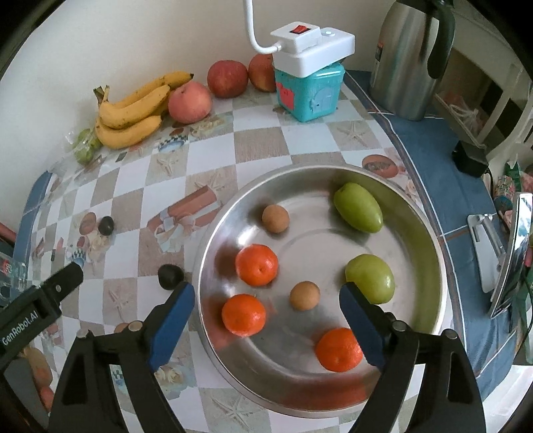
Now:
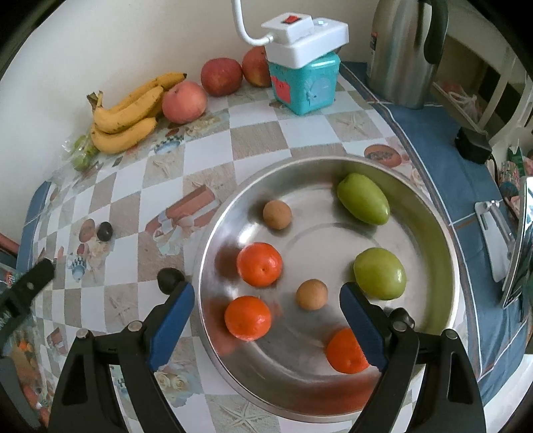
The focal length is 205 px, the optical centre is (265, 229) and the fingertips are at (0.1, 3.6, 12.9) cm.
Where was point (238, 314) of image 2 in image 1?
[234, 311]
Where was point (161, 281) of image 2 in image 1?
[161, 277]
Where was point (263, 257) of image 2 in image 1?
[260, 258]
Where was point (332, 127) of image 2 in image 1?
[332, 135]
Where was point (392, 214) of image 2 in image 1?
[385, 223]
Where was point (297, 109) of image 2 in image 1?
[300, 116]
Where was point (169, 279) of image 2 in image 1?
[169, 276]
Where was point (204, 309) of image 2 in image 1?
[203, 306]
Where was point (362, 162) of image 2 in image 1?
[359, 172]
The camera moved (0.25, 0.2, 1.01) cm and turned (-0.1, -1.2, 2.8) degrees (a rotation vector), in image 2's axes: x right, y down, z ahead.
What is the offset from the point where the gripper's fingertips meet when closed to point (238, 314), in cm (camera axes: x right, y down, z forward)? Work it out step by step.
Match in image 1: (234, 311)
Lens distortion: small
With the camera's turn undone = (234, 311) rotated by (0.1, 1.2, -2.8) degrees = (242, 312)
Disparity in x = 242 − 238 = 4 px, too small to triangulate
Depth ≈ 14.4 cm
Right of the camera ≈ -2.0 cm
Down from the camera ≈ 6.4 cm
Offset = (right, down, depth) − fingertips = (-2.0, 6.4, 14.4) − (0.1, 3.6, 12.9) = (-2.1, 2.8, 1.5) cm
Between the fingers? no
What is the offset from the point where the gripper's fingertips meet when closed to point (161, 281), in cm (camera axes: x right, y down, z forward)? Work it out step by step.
Match in image 1: (161, 277)
Lens distortion: too large to triangulate
Depth ≈ 17.1 cm
Right of the camera ≈ -9.9 cm
Down from the camera ≈ 4.9 cm
Offset = (right, down, depth) − fingertips = (-9.9, 4.9, 17.1) − (0.1, 3.6, 12.9) = (-10.0, 1.3, 4.2) cm
Between the fingers? no
